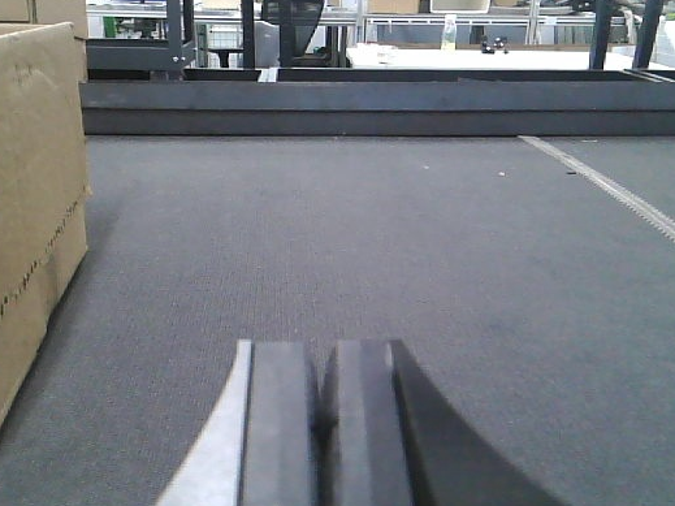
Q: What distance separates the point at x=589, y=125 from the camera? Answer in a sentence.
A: The camera is separated from the point at x=589, y=125 by 101.8 cm.
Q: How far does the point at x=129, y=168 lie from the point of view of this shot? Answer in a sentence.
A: The photo places the point at x=129, y=168 at a depth of 82.4 cm.
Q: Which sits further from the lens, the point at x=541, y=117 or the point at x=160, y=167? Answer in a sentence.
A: Of the point at x=160, y=167 and the point at x=541, y=117, the more remote from the camera is the point at x=541, y=117.
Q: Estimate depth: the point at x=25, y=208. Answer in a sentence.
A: Relative to the camera, the point at x=25, y=208 sits at a depth of 38.5 cm.
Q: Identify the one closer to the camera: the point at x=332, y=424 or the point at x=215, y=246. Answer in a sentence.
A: Looking at the point at x=332, y=424 and the point at x=215, y=246, the camera sits closer to the point at x=332, y=424.
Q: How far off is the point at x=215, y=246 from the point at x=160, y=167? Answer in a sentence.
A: The distance separating the point at x=160, y=167 and the point at x=215, y=246 is roughly 28.0 cm.
